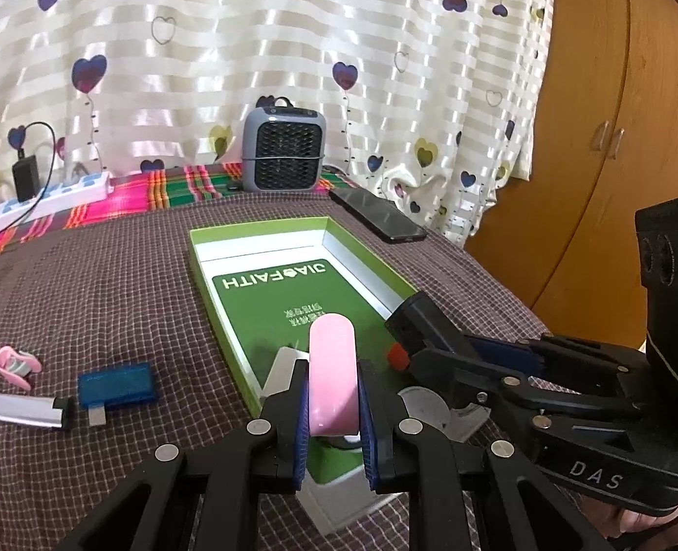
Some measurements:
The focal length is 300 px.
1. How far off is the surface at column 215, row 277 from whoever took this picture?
9.5 in
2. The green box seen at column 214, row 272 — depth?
9.8 in
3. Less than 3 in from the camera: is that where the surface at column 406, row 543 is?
nope
